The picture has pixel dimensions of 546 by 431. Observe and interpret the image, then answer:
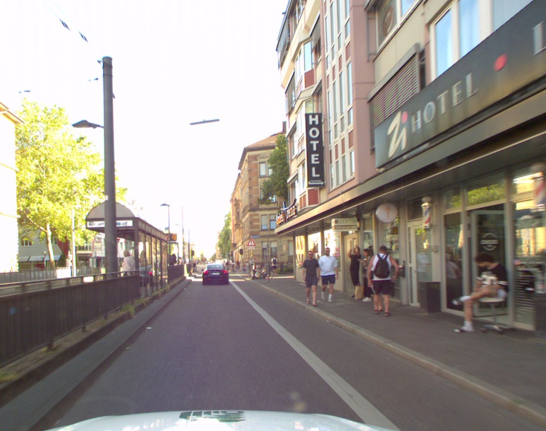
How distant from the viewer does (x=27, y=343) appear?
411 cm

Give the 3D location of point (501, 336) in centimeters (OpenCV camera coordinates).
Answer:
(384, 209, 738)

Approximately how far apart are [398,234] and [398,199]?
1008mm

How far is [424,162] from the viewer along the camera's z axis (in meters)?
8.74

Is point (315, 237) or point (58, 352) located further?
point (315, 237)

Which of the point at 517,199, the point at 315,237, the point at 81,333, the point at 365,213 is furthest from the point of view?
the point at 315,237

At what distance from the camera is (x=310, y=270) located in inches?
524

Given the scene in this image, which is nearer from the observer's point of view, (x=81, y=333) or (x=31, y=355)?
(x=31, y=355)

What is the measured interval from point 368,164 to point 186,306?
7708 millimetres

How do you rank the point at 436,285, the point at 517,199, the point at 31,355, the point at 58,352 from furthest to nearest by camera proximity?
the point at 436,285 → the point at 517,199 → the point at 58,352 → the point at 31,355

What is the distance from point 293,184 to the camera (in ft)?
88.9

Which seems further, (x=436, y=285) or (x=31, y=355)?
(x=436, y=285)

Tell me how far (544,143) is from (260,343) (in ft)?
17.6

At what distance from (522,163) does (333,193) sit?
853 centimetres

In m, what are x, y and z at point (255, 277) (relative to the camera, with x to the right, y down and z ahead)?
(-1.58, 4.99, 31.75)

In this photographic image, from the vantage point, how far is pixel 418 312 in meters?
10.4

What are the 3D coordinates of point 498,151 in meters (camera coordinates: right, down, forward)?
(3.43, -0.94, 7.05)

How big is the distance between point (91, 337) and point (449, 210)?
27.4ft

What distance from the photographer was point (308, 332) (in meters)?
8.57

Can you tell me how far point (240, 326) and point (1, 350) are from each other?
234 inches

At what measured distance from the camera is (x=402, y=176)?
9.78m

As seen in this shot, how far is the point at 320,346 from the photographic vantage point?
7125 millimetres

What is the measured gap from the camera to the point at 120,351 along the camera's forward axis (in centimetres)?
615
